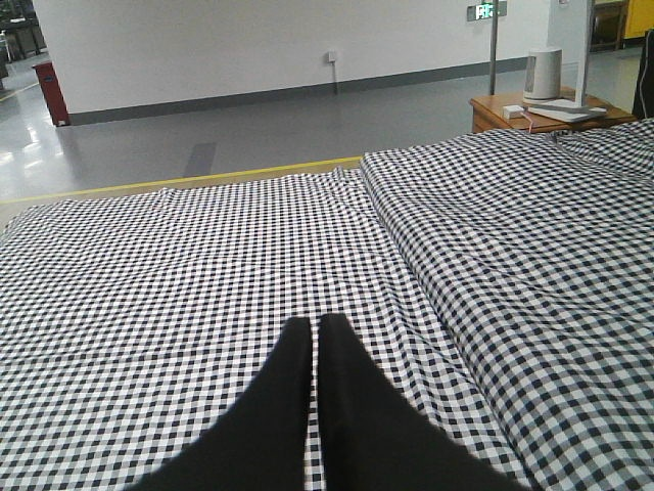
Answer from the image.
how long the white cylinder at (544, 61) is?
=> 18 centimetres.
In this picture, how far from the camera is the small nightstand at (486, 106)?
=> 195 centimetres.
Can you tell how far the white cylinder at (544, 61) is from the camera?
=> 183 centimetres.
